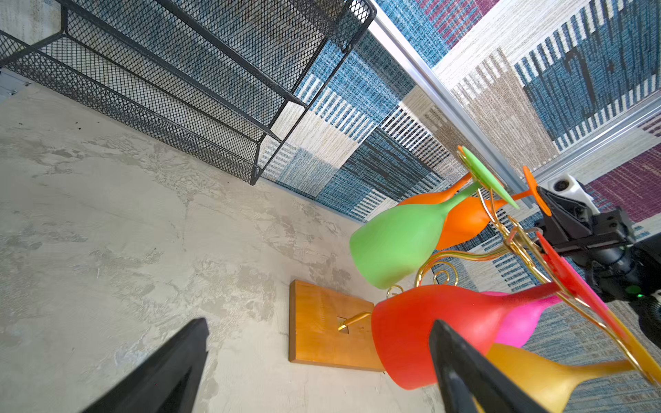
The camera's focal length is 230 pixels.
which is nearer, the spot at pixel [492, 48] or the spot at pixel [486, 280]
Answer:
The spot at pixel [492, 48]
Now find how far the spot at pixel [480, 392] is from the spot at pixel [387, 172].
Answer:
62.7 centimetres
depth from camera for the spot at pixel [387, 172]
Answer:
66.8 centimetres
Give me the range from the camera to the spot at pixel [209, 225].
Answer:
40.6 centimetres
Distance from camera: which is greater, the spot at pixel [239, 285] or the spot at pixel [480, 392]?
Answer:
The spot at pixel [239, 285]
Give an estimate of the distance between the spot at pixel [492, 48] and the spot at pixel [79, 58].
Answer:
71.7 centimetres
